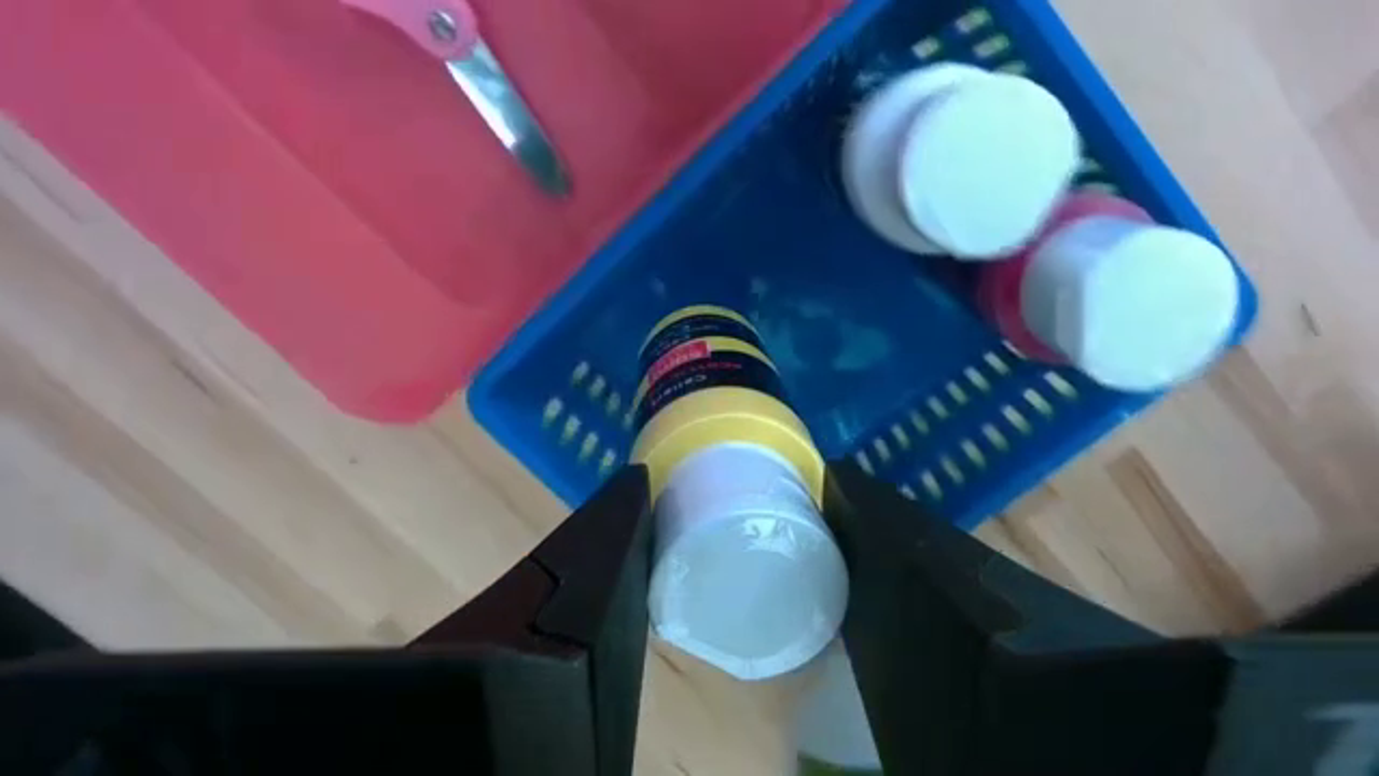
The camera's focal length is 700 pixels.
Trimming one side off the image so that the part of the blue tray at pixel <955, 417> is cut out, which side goes, the left or right?
Answer:
right
To make the centring error on the white bottle at pixel <959, 141> worse, should the camera be rotated left or right?
Answer:
left
To keep the white bottle at pixel <959, 141> from colliding with the white cap at pixel <748, 574>, which sideways direction in the image should it not be moved, right or left?
Answer:
left
